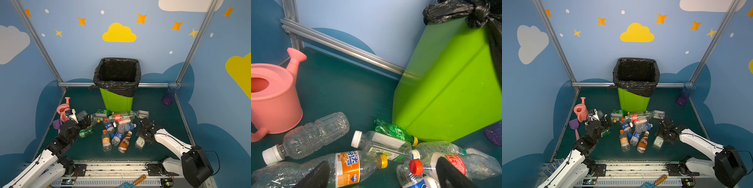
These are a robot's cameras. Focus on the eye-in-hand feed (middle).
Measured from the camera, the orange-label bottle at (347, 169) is 19.9 cm away.
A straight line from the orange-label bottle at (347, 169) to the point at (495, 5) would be 32.6 cm long.
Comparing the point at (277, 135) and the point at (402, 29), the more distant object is the point at (402, 29).
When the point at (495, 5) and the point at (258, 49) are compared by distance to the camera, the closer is the point at (495, 5).
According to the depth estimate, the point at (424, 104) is 26.7 cm from the camera.
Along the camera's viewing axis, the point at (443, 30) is 23.0 cm out.
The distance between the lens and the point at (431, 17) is 15.6 cm.
